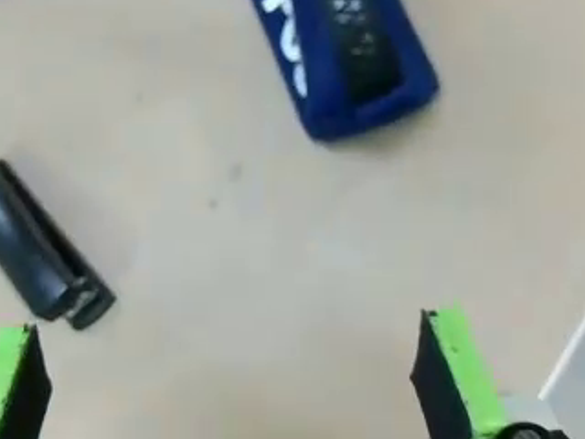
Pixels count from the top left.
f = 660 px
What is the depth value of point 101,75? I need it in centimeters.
roughly 40 centimeters
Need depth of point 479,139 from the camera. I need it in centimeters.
roughly 38 centimeters
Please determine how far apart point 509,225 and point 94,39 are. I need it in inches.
roughly 11 inches
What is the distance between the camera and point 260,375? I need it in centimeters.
roughly 37 centimeters
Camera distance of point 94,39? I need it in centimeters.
roughly 41 centimeters
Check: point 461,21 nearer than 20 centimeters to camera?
no
